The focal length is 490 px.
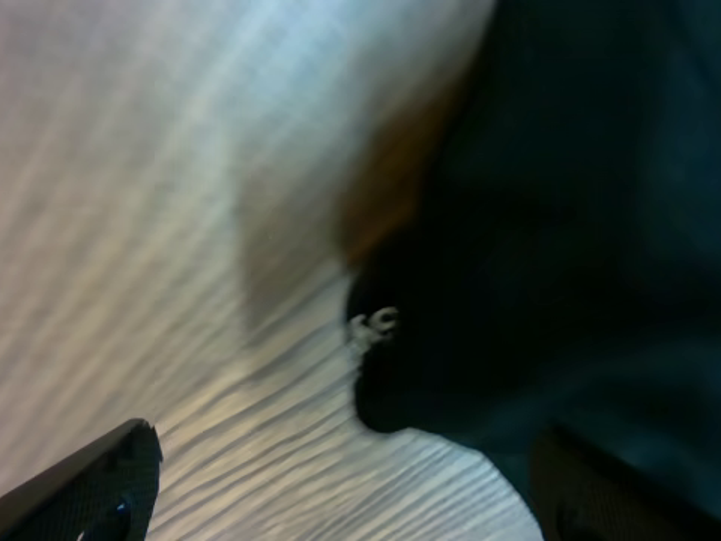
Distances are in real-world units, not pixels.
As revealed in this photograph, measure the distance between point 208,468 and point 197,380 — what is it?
0.127 ft

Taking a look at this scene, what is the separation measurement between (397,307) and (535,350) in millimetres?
41

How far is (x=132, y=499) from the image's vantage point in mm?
83

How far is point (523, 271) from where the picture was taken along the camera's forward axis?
13.5 centimetres

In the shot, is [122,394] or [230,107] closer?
[230,107]

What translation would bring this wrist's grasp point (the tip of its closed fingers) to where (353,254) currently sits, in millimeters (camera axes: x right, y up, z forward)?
(2, 39, 44)

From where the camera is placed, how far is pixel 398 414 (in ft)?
0.507

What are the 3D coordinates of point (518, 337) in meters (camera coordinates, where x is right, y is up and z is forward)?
(0.045, -0.019, 0.141)

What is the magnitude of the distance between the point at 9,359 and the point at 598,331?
0.630ft

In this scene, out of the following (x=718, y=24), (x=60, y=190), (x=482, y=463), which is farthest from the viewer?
(x=482, y=463)

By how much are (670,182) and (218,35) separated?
117 mm

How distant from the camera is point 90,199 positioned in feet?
0.456

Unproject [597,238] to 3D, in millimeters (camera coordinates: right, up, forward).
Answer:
(62, 8, 129)

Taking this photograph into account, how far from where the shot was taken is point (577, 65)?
0.114 meters

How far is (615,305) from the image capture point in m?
0.135

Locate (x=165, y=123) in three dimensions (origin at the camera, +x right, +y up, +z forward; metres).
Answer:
(-0.052, 0.039, 0.128)

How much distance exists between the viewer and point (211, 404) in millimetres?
165

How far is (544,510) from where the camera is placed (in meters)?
0.090

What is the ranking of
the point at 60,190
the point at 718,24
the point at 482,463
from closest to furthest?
the point at 718,24 → the point at 60,190 → the point at 482,463

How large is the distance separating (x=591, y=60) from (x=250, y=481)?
0.556 ft

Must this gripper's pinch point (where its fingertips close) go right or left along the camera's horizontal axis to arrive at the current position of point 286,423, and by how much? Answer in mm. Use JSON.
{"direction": "left", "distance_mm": 22}

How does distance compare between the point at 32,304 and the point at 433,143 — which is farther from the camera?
the point at 32,304

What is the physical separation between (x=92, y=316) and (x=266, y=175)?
7.8 cm

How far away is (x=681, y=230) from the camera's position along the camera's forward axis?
12.5cm

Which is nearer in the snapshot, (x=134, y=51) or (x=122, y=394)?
(x=134, y=51)

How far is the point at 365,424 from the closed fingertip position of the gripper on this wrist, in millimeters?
68

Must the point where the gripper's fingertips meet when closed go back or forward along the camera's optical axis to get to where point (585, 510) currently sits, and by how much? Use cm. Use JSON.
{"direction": "back", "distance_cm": 1.9}
